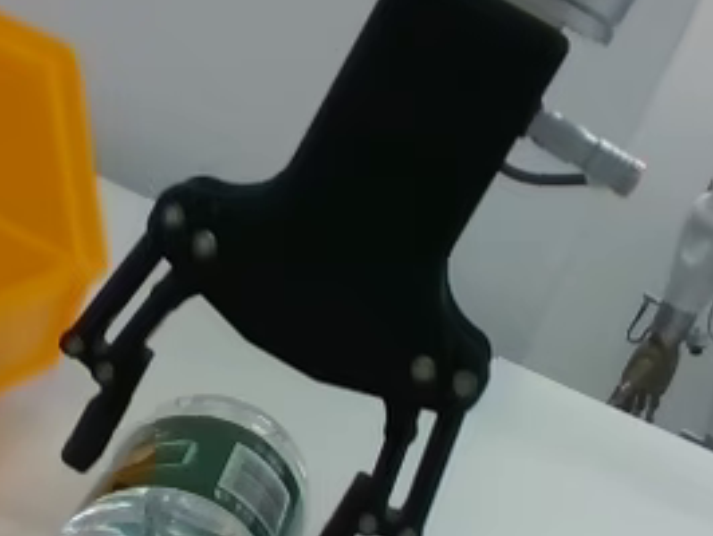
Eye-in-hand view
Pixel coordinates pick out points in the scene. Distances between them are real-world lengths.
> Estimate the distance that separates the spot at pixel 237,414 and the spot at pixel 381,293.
8.2cm.
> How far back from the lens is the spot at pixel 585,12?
37.2cm.
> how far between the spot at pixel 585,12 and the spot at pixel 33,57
20.8cm.
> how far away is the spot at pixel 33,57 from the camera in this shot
51.3cm.
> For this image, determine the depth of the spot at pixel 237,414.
45.3cm.
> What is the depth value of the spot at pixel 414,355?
39.5cm.
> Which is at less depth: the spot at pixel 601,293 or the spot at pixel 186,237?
The spot at pixel 186,237.
